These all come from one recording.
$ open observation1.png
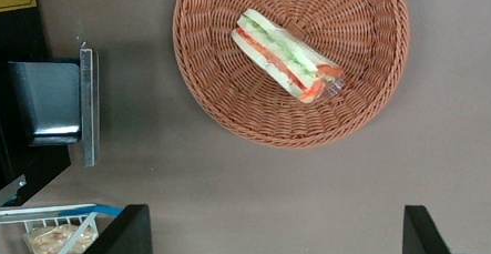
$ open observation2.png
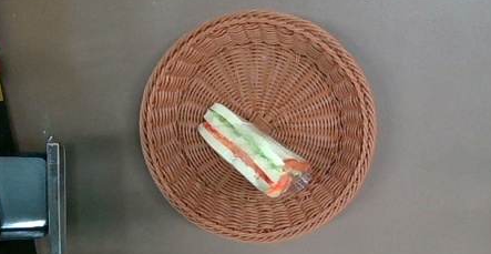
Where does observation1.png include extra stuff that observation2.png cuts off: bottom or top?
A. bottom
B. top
A
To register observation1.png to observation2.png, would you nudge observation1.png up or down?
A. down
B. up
A
